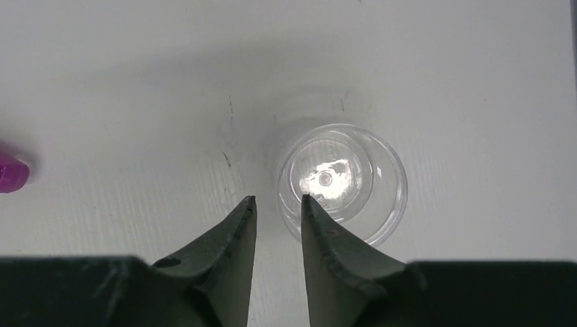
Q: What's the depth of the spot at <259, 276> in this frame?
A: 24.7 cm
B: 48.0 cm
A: A
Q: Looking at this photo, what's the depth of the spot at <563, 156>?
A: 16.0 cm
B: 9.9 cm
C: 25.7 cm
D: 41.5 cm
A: C
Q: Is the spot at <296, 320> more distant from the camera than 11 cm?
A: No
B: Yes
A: B
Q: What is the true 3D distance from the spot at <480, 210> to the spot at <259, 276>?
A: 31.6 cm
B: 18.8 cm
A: B
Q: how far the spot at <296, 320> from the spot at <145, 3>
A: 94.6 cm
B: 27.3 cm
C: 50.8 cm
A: B
